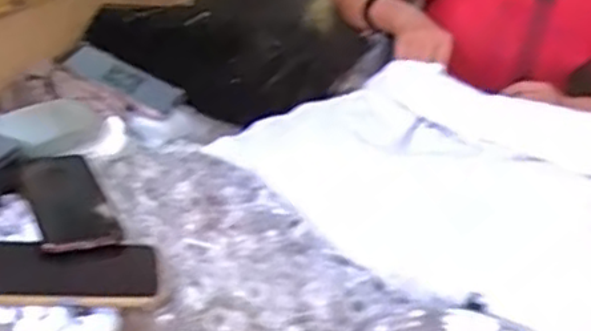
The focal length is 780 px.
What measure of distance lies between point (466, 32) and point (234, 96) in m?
0.600

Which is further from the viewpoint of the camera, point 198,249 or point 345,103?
point 345,103

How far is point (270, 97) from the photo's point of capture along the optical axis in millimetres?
1105

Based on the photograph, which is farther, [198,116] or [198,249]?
[198,116]

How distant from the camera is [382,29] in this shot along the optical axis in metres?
1.290

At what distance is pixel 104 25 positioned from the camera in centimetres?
109.7

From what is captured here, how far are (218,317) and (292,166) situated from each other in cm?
24.6

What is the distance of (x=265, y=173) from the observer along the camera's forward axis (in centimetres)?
91.7

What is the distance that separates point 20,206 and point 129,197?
11.5 centimetres

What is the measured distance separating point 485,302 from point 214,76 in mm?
535

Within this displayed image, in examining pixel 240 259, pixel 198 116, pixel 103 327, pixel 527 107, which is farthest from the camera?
pixel 198 116

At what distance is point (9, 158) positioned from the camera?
792mm

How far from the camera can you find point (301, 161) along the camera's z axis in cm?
90.0

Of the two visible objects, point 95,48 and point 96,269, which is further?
point 95,48

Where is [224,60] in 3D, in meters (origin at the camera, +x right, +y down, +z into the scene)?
(-0.103, -0.152, 1.124)

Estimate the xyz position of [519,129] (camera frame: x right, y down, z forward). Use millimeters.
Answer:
(241, -40, 872)

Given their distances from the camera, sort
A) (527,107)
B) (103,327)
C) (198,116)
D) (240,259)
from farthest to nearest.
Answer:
(198,116) → (527,107) → (240,259) → (103,327)

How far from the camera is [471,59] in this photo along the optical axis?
1505 mm

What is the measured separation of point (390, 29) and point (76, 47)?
20.43 inches

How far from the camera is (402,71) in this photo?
98.3 centimetres

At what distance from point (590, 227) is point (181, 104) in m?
0.548

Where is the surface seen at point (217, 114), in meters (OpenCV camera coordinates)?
(-0.110, -0.071, 1.098)

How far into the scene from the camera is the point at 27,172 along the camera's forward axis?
0.793m
